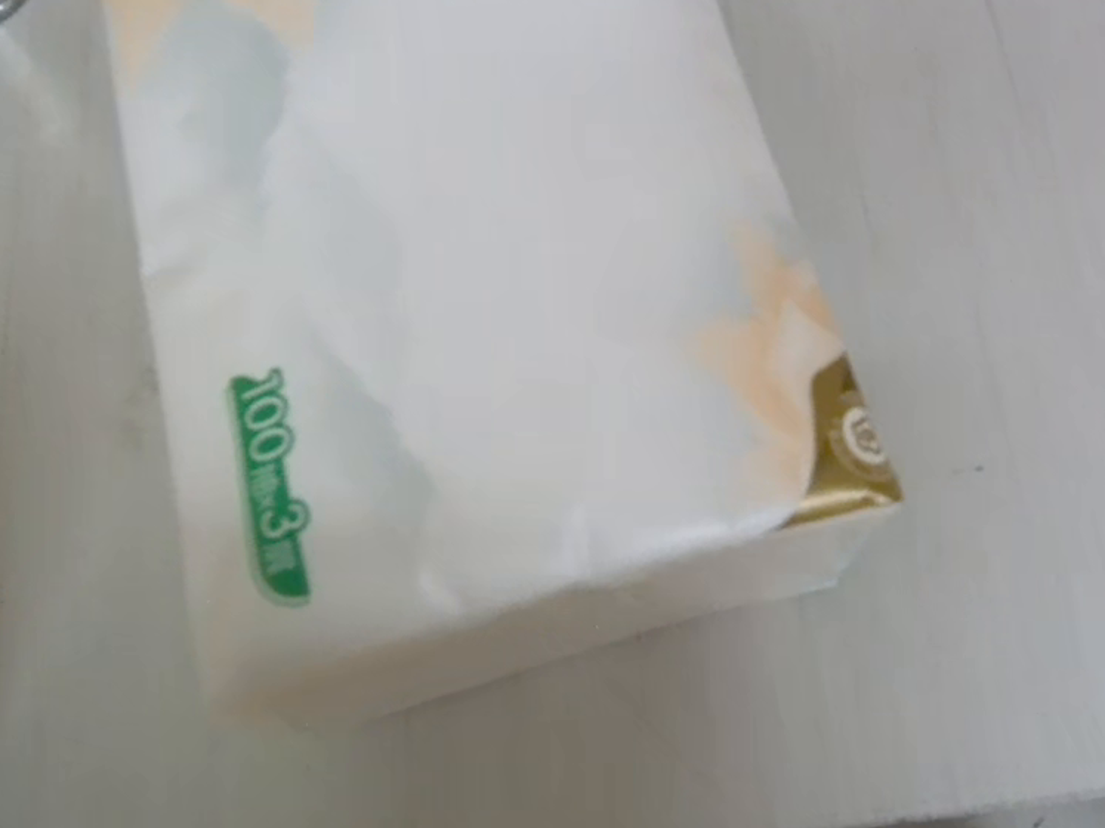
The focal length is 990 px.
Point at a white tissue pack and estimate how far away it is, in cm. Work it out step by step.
Position in the image: (519, 420)
Edge pixels: (144, 291), (754, 115)
Apparent span = √((754 − 144)² + (291 − 115)²) = 635 px
Actual span ≈ 8.1 cm
Distance from the camera = focal length × actual span / apparent span = 990 × 8.1 / 635 = 12.6 cm
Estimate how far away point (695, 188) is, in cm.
12.9
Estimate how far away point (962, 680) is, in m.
0.16
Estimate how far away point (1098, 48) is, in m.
0.20
